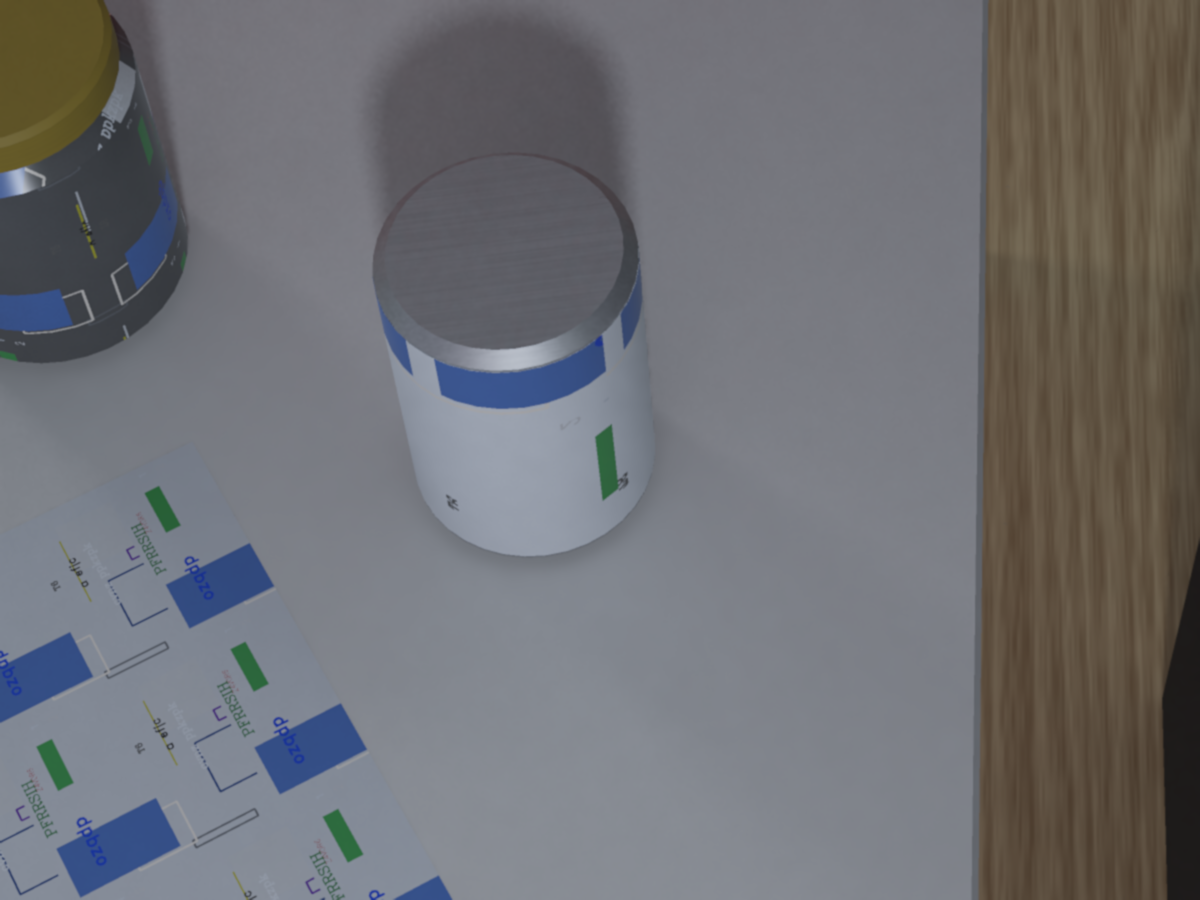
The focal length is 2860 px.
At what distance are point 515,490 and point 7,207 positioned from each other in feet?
0.558

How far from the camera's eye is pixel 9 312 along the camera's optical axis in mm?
881

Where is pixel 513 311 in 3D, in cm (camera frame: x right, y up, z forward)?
(-2.3, 3.8, 77.8)

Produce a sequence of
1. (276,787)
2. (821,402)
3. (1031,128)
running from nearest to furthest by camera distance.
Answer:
(276,787), (821,402), (1031,128)

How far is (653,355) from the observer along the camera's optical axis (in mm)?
900

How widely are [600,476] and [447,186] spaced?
0.097 m

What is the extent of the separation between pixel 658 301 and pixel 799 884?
0.204 m

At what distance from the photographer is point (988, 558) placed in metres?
1.636

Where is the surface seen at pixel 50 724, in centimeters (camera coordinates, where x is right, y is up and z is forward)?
(-16.2, -8.1, 84.3)

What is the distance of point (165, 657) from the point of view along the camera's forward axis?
2.798 ft

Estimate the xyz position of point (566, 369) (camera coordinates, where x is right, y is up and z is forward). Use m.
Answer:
(-0.009, 0.022, 0.779)

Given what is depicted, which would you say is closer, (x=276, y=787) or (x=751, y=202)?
(x=276, y=787)

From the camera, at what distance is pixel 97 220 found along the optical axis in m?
0.858

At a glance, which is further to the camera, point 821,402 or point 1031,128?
point 1031,128

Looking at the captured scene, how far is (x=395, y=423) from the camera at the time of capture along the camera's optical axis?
892 millimetres

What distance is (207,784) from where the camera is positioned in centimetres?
83.0

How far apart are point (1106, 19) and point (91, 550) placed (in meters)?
1.120

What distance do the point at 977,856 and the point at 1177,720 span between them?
0.724 m

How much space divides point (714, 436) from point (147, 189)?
189 mm

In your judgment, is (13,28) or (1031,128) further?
(1031,128)

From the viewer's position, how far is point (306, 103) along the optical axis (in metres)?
0.961

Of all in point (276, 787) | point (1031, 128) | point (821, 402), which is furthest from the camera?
point (1031, 128)

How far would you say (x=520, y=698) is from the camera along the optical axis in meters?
0.839
